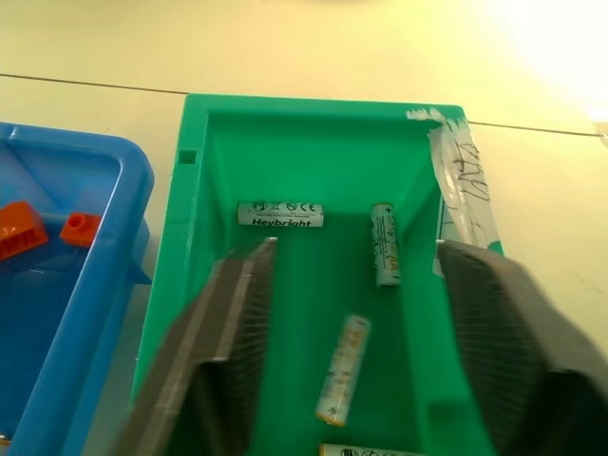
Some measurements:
### gripper aperture needed for the silver battery at (383,213)?
1.3 cm

### how far is the silver battery at (383,213) from the green bin at (224,133) in real life
10.5 cm

### Which is farther from the spot the photo was taken from, the silver battery at (383,213) or the green bin?
the silver battery

